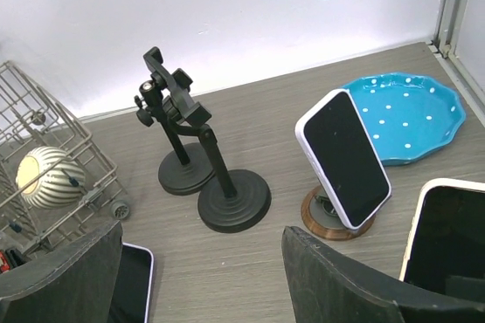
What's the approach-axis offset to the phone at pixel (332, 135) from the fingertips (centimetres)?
18.8
